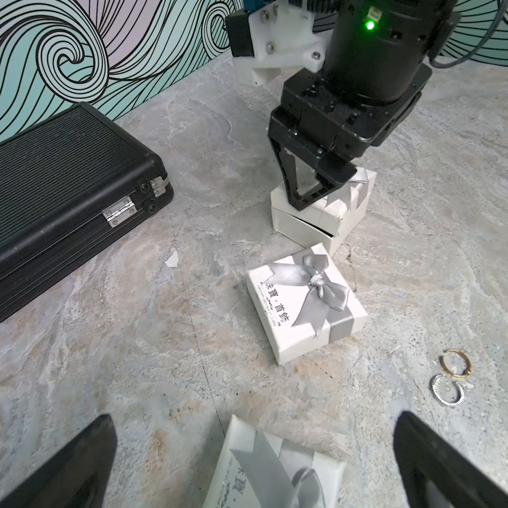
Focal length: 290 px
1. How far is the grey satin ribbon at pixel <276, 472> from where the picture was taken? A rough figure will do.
Approx. 6 inches
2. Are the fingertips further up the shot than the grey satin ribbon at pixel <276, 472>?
Yes
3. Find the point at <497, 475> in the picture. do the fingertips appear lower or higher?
Higher
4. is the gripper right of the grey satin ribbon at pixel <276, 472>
No
